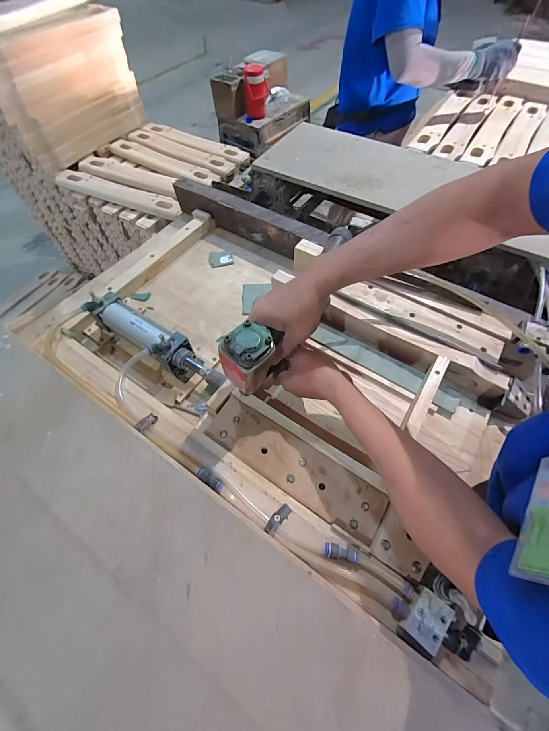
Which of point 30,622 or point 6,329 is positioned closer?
point 30,622

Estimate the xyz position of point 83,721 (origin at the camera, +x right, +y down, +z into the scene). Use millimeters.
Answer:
(-164, 306, 258)

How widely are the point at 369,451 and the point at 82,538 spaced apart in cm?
34.0

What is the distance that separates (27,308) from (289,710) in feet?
5.384

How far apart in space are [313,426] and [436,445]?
211mm

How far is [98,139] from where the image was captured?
108.4 centimetres

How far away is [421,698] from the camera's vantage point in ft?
0.848

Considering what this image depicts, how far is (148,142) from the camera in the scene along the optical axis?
1127 mm

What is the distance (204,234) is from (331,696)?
88.0cm

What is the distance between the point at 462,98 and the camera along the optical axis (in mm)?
1005

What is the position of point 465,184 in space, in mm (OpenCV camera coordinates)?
(210, -199, 332)

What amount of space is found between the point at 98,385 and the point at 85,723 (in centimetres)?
39.0

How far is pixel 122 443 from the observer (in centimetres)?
38.4

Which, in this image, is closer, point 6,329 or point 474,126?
point 474,126

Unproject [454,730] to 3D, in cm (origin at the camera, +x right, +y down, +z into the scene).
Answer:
(14.8, 30.1, 24.8)

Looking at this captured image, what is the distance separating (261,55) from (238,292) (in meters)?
1.783

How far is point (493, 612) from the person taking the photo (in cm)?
24.4

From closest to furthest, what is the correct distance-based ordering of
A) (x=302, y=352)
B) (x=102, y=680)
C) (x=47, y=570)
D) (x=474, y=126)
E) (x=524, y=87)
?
(x=102, y=680) → (x=47, y=570) → (x=302, y=352) → (x=474, y=126) → (x=524, y=87)

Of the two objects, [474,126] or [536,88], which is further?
[536,88]

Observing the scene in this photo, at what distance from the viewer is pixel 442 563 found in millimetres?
296

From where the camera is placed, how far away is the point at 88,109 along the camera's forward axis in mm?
1013

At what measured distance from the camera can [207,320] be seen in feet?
2.248

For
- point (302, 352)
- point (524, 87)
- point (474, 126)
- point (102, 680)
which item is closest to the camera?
point (102, 680)
